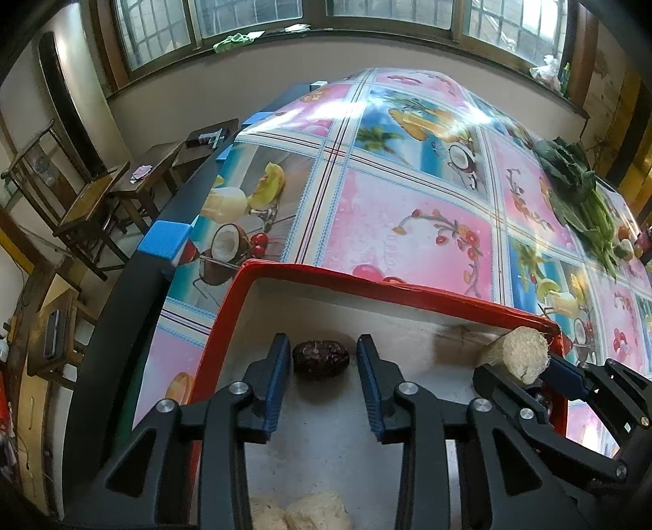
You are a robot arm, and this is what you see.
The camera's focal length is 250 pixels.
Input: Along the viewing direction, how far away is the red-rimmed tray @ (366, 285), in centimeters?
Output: 11.1cm
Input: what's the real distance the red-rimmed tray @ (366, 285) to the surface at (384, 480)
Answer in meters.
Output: 0.097m
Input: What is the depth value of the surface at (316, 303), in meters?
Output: 0.131m
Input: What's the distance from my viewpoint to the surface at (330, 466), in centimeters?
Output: 9.3cm
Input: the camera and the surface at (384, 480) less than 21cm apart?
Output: Yes
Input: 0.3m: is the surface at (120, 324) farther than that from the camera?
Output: No
